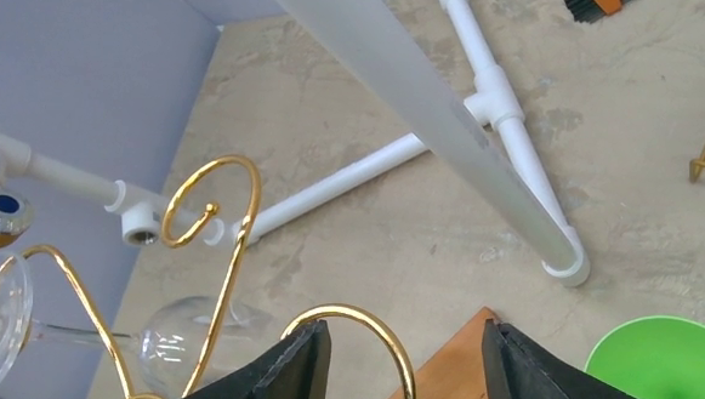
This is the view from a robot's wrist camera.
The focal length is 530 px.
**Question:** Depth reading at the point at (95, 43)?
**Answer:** ~763 mm

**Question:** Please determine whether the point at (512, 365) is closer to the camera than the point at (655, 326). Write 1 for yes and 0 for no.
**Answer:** 1

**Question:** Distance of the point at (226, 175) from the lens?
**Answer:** ~752 mm

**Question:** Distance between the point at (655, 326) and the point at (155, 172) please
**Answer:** ~741 mm

